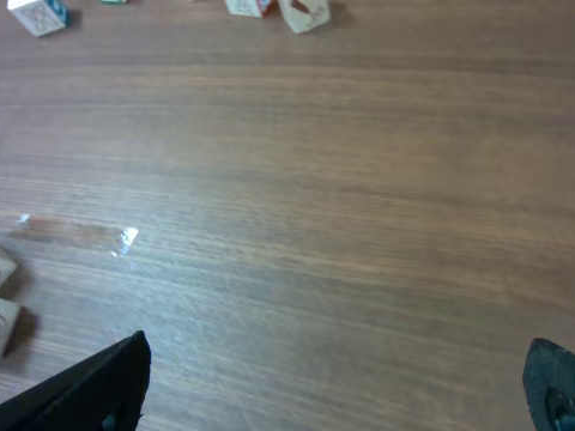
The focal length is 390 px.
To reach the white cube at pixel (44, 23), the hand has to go left.
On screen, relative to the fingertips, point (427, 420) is lower.
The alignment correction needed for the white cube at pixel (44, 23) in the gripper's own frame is 27 cm to the left and 8 cm up.
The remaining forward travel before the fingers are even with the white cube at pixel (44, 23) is 31 cm.
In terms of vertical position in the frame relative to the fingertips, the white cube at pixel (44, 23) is further up.
